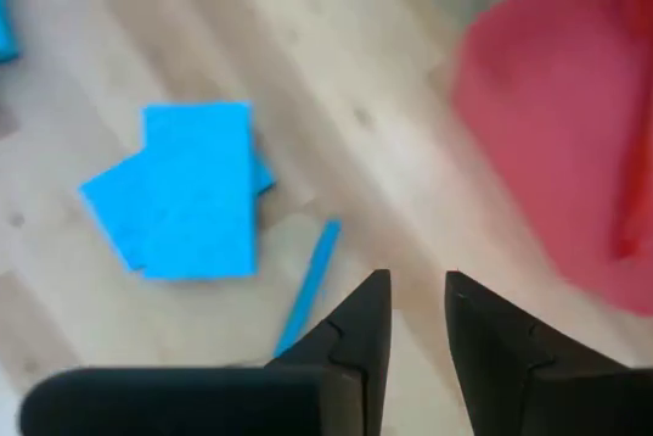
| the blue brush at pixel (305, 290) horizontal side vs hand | left |
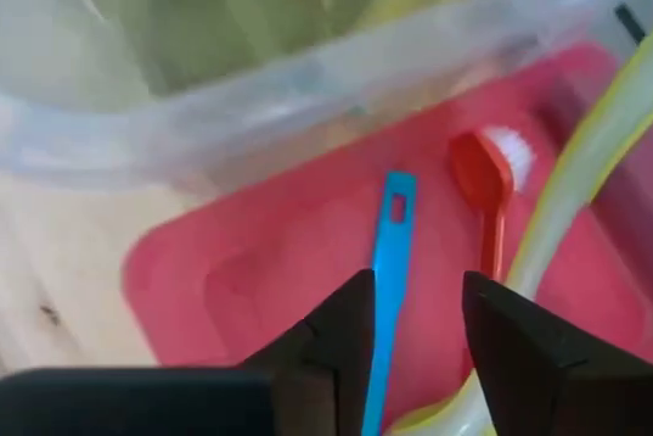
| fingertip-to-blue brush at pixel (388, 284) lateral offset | left by 6 millimetres |
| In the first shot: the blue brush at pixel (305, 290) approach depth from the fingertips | 138 millimetres |
